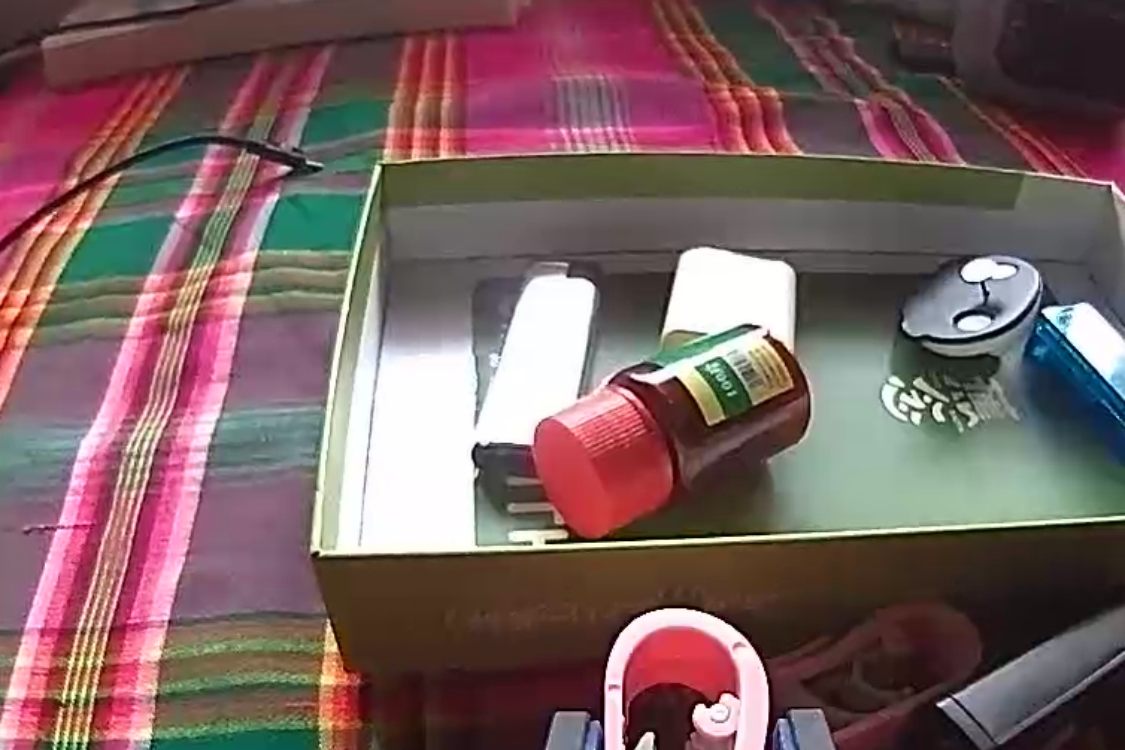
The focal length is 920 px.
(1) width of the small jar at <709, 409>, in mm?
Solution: 28 mm.
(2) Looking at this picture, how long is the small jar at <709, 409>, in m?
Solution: 0.062 m.
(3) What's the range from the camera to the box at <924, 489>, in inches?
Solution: 8.7 in.
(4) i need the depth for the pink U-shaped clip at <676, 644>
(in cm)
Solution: 12.0 cm.
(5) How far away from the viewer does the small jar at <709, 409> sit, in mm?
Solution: 187 mm.
